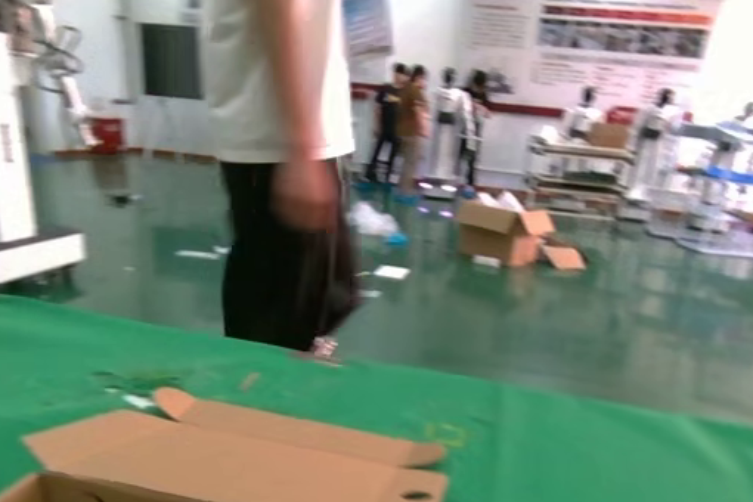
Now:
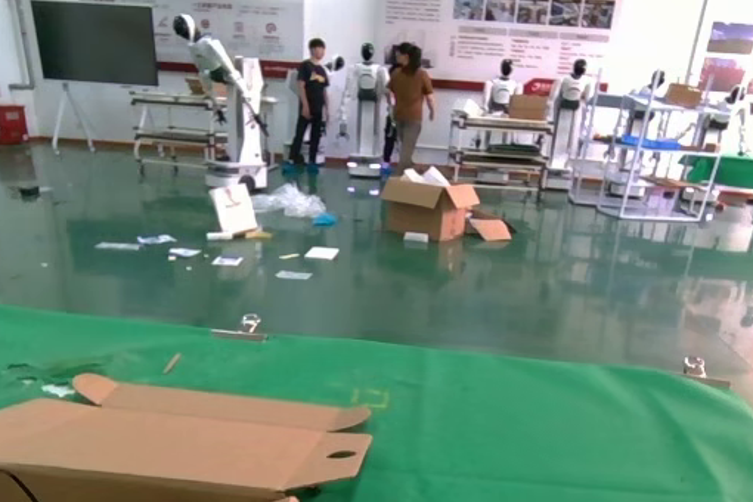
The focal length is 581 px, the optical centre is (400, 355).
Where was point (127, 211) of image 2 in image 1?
[208, 221]
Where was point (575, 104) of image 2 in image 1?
[657, 133]
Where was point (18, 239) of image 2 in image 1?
[108, 243]
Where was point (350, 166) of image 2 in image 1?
[424, 187]
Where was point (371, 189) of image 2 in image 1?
[443, 211]
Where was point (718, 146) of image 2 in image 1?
out of view
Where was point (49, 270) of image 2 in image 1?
[133, 274]
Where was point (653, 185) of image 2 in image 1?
[738, 220]
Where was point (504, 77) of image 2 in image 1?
[585, 104]
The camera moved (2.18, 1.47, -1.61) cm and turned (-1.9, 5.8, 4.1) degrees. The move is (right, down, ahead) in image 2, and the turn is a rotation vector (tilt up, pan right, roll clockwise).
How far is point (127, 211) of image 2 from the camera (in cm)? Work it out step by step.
In image 1: (208, 221)
Lens distortion: small
With the camera's turn undone = (208, 221) rotated by (1.9, -5.8, -4.1) degrees = (128, 212)
Shift in x = 128 − 127 = 1 px, too small to triangulate
Estimated depth ≈ 418.5 cm
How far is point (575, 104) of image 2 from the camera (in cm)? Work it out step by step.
In image 1: (657, 133)
Lens distortion: small
With the camera's turn undone = (657, 133) rotated by (1.9, -5.8, -4.1) degrees = (576, 104)
Shift in x = 576 − 575 = 1 px, too small to triangulate
Estimated depth ≈ 512.6 cm
